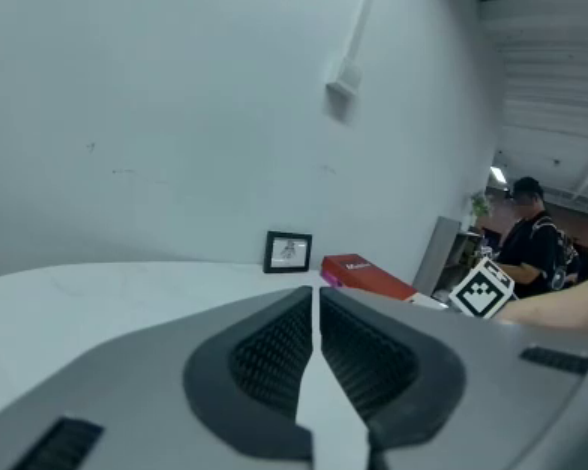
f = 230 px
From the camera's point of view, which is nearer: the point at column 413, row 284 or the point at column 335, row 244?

the point at column 335, row 244

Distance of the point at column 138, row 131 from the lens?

~37.2 centimetres

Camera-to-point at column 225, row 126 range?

~45.5 centimetres

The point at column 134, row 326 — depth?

~31.9 centimetres

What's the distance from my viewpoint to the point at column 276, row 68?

~44.3 centimetres

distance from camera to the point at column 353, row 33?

~48.2 centimetres

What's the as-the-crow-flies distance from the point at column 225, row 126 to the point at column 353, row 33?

~47.9 centimetres

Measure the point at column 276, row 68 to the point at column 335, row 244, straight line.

~58.3 centimetres

